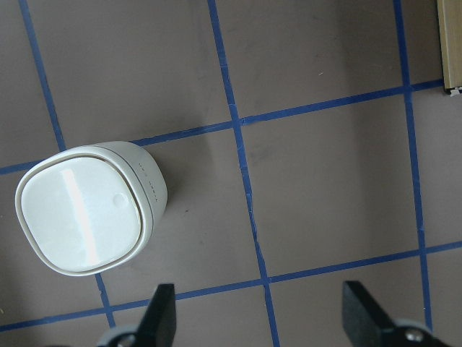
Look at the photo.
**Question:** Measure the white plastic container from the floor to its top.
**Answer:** ~13.9 cm

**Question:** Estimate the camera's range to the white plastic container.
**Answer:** ~34.0 cm

